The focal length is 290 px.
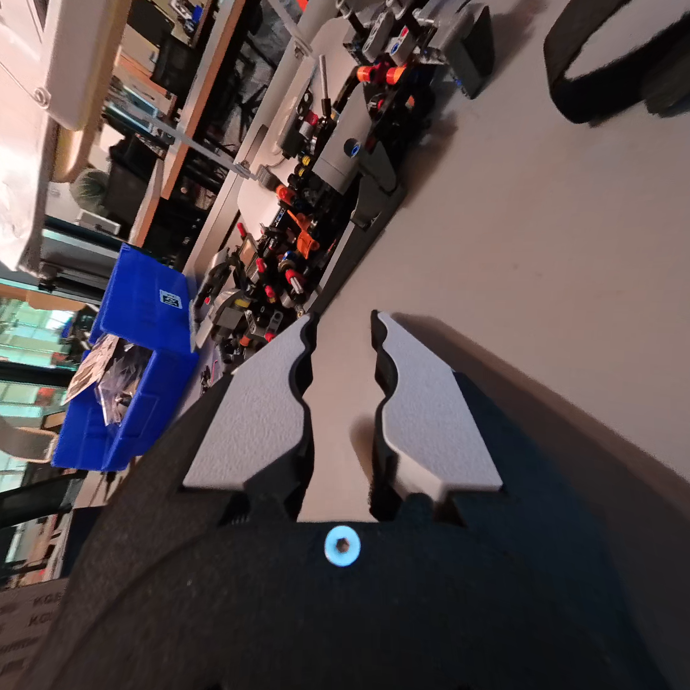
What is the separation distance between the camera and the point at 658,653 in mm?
68

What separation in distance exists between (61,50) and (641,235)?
0.35 m

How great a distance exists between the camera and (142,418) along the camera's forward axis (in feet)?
1.20

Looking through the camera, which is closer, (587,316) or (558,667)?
(558,667)

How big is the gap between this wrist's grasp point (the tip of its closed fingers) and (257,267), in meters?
0.09

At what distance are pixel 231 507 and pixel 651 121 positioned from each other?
16.7 cm

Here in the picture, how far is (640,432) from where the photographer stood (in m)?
0.08

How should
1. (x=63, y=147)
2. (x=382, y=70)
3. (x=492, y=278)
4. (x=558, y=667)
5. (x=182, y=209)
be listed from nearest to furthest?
1. (x=558, y=667)
2. (x=492, y=278)
3. (x=382, y=70)
4. (x=63, y=147)
5. (x=182, y=209)

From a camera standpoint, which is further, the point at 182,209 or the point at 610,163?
the point at 182,209

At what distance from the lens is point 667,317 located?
0.08 m

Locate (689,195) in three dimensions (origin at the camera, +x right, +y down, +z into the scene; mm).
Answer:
(100, -43, 84)

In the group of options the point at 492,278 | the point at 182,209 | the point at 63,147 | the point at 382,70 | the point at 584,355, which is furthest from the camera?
the point at 182,209

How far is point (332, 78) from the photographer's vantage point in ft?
0.91

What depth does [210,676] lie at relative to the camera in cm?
3.7

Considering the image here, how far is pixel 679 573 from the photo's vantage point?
69 mm

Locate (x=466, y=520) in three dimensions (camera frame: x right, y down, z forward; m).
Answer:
(0.024, 0.034, 0.056)

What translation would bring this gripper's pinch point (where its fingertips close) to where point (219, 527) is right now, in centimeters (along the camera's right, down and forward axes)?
(-2.4, 5.0, -9.6)

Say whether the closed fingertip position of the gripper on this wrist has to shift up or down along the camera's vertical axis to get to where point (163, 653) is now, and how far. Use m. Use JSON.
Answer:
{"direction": "down", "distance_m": 0.057}

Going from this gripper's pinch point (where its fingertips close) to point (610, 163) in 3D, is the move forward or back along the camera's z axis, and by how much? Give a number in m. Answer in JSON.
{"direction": "back", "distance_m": 0.052}

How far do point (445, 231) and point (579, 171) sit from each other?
5.2 centimetres

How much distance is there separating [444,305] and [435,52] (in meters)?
0.12

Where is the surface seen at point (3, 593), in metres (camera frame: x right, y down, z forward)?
(-0.224, 0.163, 0.190)

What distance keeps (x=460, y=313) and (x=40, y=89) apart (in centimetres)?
32.6

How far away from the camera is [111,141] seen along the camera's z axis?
268.0 cm

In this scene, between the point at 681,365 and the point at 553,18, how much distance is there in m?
0.16

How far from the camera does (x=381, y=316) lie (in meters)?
0.12

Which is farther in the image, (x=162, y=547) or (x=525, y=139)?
(x=525, y=139)
